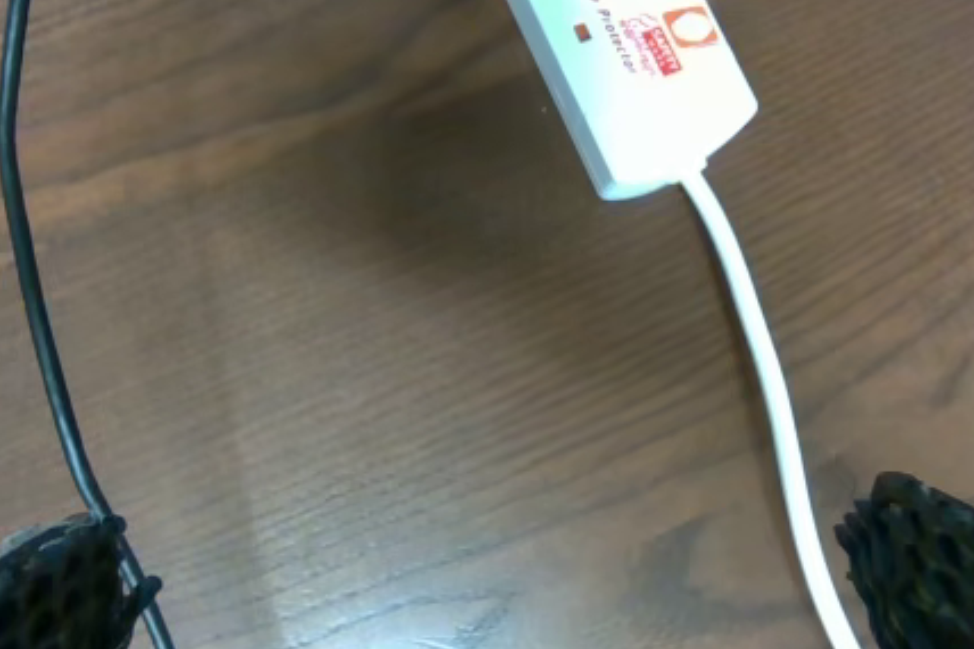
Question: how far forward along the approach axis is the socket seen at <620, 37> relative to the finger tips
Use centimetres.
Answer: ~20.6 cm

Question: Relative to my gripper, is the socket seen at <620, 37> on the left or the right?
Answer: Right

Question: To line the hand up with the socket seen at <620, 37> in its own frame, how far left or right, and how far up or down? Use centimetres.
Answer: 5.4 cm right / 4.5 cm up

